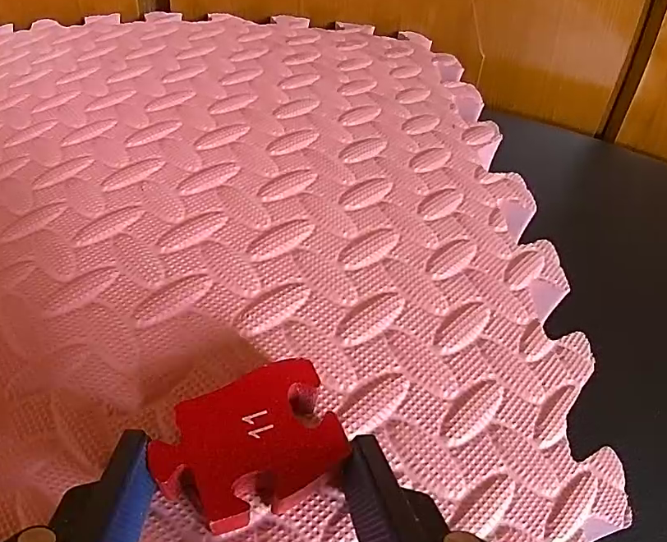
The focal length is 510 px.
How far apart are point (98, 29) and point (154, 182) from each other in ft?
0.64

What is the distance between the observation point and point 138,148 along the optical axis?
20.6 centimetres

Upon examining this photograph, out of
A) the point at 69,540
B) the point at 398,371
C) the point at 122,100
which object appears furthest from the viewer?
the point at 122,100

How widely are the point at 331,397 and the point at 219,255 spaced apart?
64 millimetres

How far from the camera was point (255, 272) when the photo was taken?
167 millimetres

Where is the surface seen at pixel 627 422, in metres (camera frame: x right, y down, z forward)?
(0.109, 0.051, 0.155)

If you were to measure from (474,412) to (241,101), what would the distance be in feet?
0.60

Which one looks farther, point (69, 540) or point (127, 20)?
point (127, 20)

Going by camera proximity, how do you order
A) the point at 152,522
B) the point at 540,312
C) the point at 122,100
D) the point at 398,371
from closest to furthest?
the point at 152,522, the point at 398,371, the point at 540,312, the point at 122,100

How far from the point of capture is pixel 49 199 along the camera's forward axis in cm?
17.8

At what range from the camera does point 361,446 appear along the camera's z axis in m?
0.11

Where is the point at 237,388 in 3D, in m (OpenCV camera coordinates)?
(-0.023, 0.029, 0.120)

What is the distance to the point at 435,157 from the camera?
0.762 ft

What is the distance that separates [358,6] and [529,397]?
29.9cm

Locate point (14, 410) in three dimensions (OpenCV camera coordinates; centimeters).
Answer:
(-8.9, 3.9, 11.8)

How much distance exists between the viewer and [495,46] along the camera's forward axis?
355 mm

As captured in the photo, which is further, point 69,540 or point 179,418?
point 179,418

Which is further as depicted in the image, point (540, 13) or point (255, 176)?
point (540, 13)

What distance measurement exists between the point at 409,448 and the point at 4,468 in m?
0.11

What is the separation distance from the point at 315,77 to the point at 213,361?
189 millimetres

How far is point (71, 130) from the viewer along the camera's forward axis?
211 mm

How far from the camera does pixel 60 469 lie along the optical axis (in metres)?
0.11

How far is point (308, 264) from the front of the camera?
0.17m
